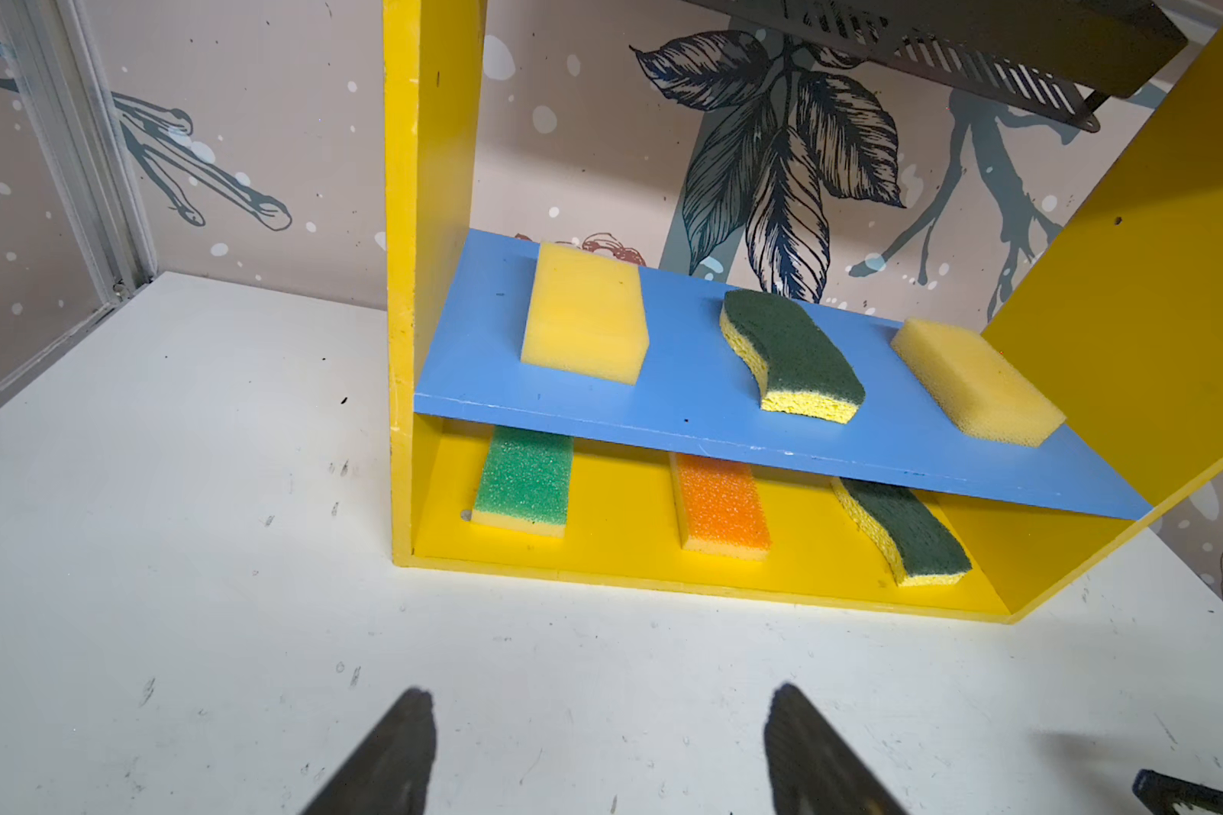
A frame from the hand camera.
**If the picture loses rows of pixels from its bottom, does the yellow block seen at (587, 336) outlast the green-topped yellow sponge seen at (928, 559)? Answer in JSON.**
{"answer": "yes"}

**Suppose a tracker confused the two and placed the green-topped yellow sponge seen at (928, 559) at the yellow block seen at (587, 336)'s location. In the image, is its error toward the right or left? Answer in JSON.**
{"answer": "left"}

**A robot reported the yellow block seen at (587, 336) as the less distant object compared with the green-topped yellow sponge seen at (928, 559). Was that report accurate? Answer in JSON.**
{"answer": "yes"}

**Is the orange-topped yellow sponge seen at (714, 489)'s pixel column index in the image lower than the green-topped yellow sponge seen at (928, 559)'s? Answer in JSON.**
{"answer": "yes"}

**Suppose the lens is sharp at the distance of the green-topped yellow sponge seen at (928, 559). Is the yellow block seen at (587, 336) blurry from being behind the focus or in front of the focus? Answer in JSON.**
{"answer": "in front of the focus"}

